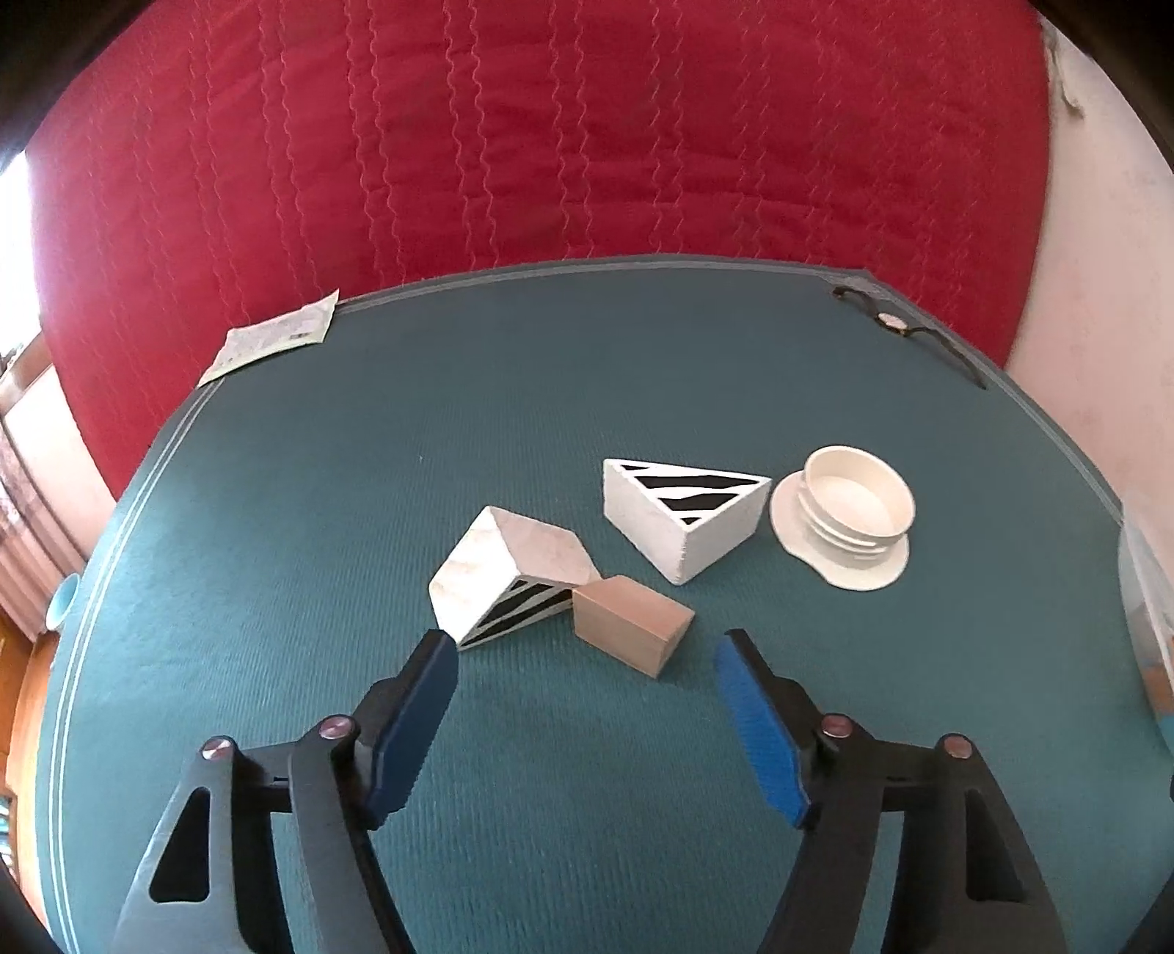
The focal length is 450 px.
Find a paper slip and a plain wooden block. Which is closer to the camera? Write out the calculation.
Paper slip: at (295, 329), depth ≈ 32.7 cm
Plain wooden block: at (621, 617), depth ≈ 12.3 cm
Comparison: 12.3 < 32.7
Answer: plain wooden block
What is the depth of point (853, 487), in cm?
16.1
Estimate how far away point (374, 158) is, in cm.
30.1
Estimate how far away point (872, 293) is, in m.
0.396
